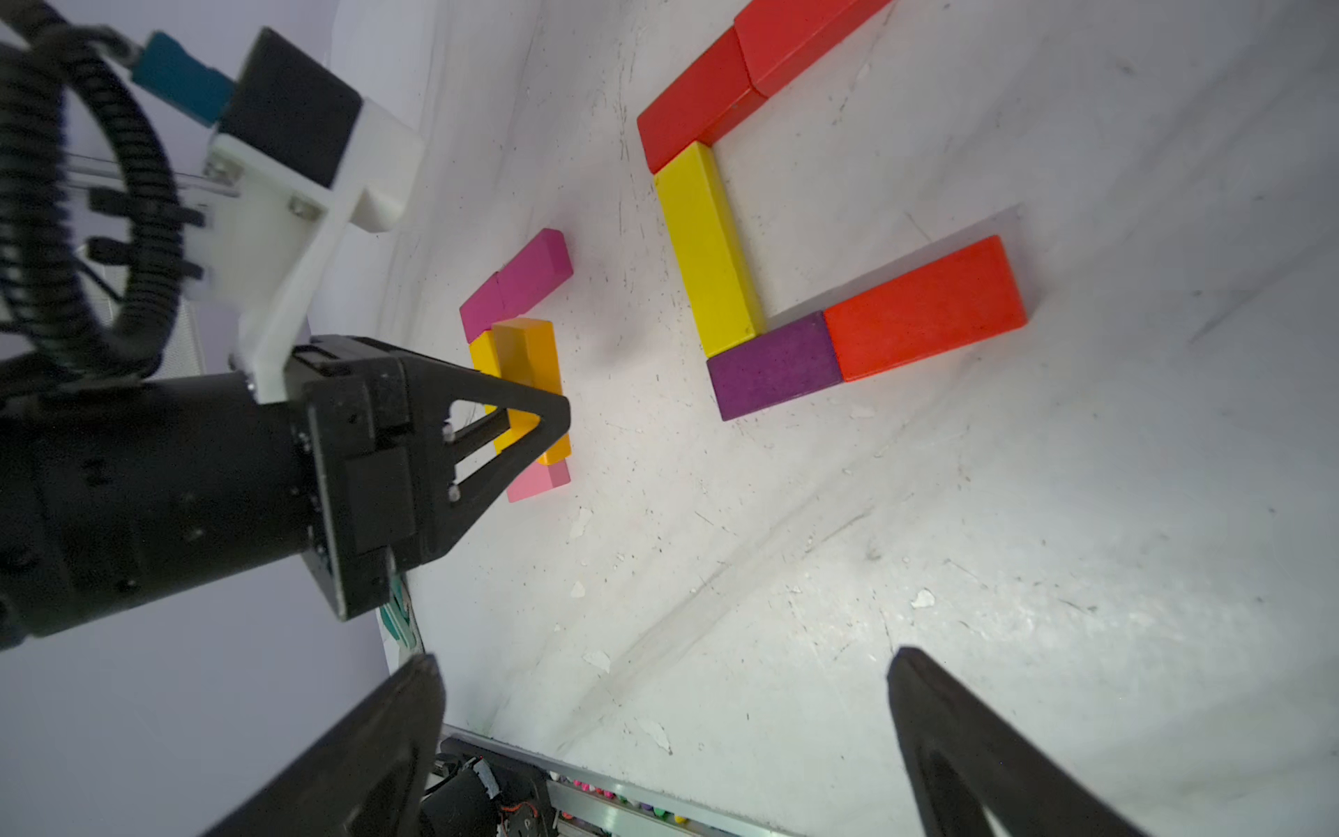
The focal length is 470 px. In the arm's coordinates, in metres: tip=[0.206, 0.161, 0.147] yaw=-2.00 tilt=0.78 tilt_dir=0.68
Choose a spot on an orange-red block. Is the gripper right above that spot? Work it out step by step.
Orange-red block: at (928, 307)
Going straight down, the gripper lands at: (882, 501)
Offset right in the image ≈ 0.014 m
Offset up in the image ≈ 0.073 m
Image right, in the arm's axes = (cos(yaw), sin(yaw)) = (cos(-2.00), sin(-2.00)) = (-0.416, -0.909)
Image up, in the arm's axes = (-sin(yaw), cos(yaw)) = (0.909, -0.416)
Move = offset right × image right + offset up × image up = 0.014 × (-0.416, -0.909) + 0.073 × (0.909, -0.416) = (0.061, -0.043) m
Target = tip + move = (0.206, 0.161) + (0.061, -0.043) = (0.267, 0.118) m
Length of the move = √(0.061² + (-0.043)²) = 0.075 m
Lined up (within 0.02 m)? 0.075 ≥ 0.02, so no
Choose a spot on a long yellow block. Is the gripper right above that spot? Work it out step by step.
Long yellow block: at (713, 246)
Going straight down, the gripper lands at: (882, 501)
Offset right in the image ≈ -0.075 m
Offset up in the image ≈ 0.102 m
Image right, in the arm's axes = (cos(yaw), sin(yaw)) = (cos(-2.00), sin(-2.00)) = (-0.416, -0.909)
Image up, in the arm's axes = (-sin(yaw), cos(yaw)) = (0.909, -0.416)
Move = offset right × image right + offset up × image up = -0.075 × (-0.416, -0.909) + 0.102 × (0.909, -0.416) = (0.124, 0.026) m
Target = tip + move = (0.206, 0.161) + (0.124, 0.026) = (0.330, 0.187) m
Length of the move = √(0.124² + 0.026²) = 0.127 m
Lined up (within 0.02 m)? 0.127 ≥ 0.02, so no
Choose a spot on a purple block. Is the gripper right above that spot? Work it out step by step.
Purple block: at (775, 367)
Going straight down, the gripper lands at: (882, 501)
Offset right in the image ≈ -0.043 m
Offset up in the image ≈ 0.052 m
Image right, in the arm's axes = (cos(yaw), sin(yaw)) = (cos(-2.00), sin(-2.00)) = (-0.416, -0.909)
Image up, in the arm's axes = (-sin(yaw), cos(yaw)) = (0.909, -0.416)
Move = offset right × image right + offset up × image up = -0.043 × (-0.416, -0.909) + 0.052 × (0.909, -0.416) = (0.065, 0.017) m
Target = tip + move = (0.206, 0.161) + (0.065, 0.017) = (0.271, 0.178) m
Length of the move = √(0.065² + 0.017²) = 0.067 m
Lined up (within 0.02 m)? 0.067 ≥ 0.02, so no
